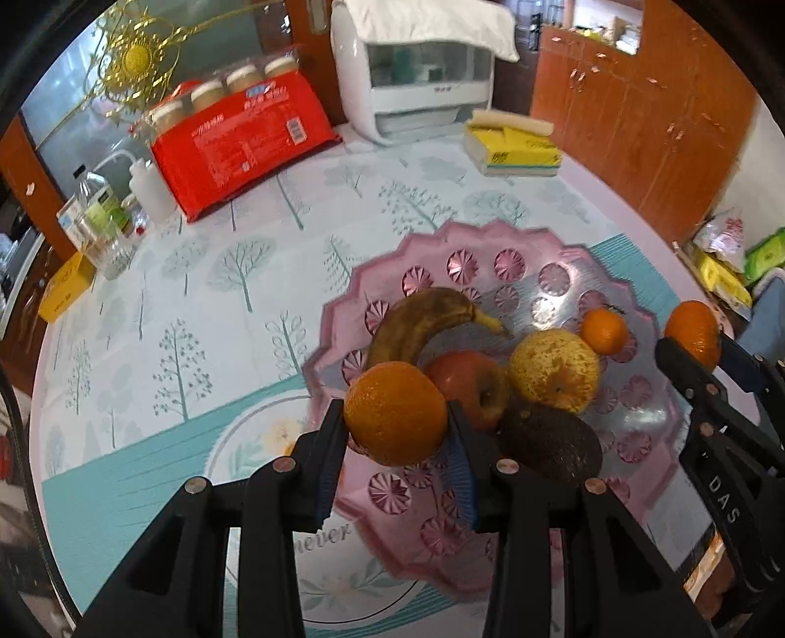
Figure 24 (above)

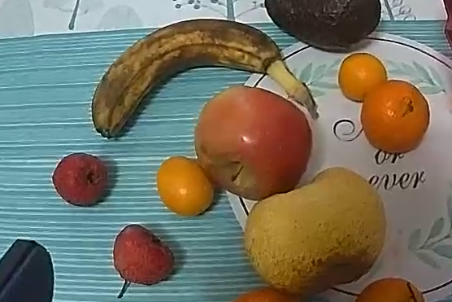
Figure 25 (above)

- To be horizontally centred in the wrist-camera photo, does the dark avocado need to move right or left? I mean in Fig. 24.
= left
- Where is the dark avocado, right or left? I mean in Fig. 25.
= right
